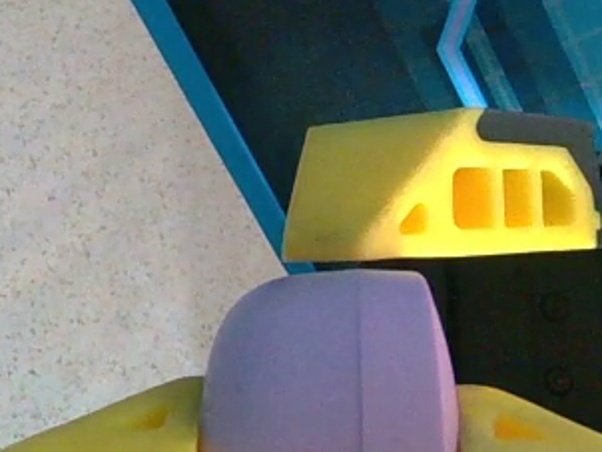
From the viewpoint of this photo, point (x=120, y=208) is 55.1 cm away.
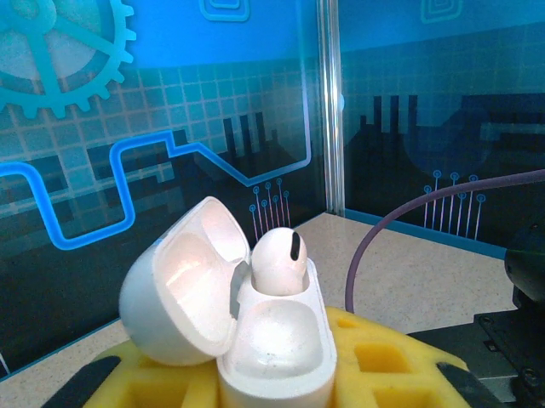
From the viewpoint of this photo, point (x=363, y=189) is 89.2 cm away.
